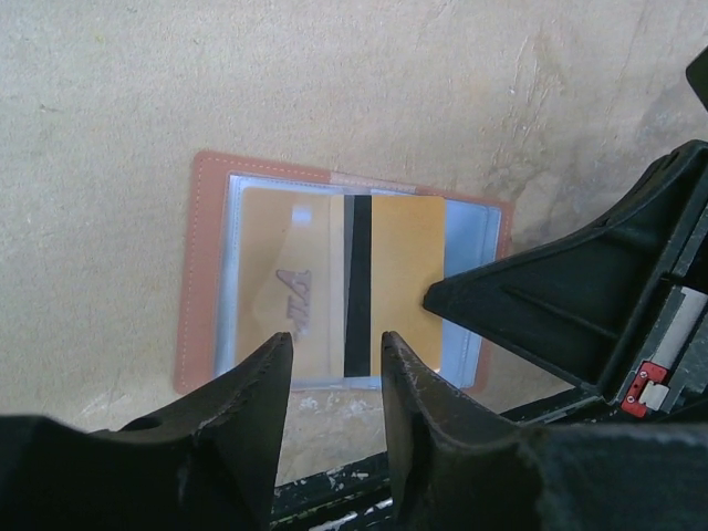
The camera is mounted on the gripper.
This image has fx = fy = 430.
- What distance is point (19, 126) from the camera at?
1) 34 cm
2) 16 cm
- 2
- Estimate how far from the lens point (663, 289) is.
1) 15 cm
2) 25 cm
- 1
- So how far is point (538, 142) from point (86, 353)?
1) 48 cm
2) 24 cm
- 2
